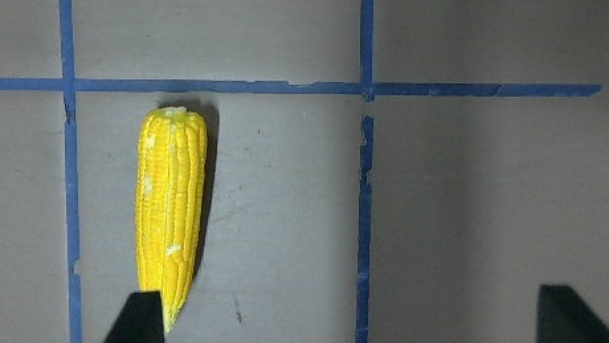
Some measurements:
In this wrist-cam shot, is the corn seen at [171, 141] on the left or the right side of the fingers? Left
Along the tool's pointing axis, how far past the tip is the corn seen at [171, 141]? Roughly 287 millimeters
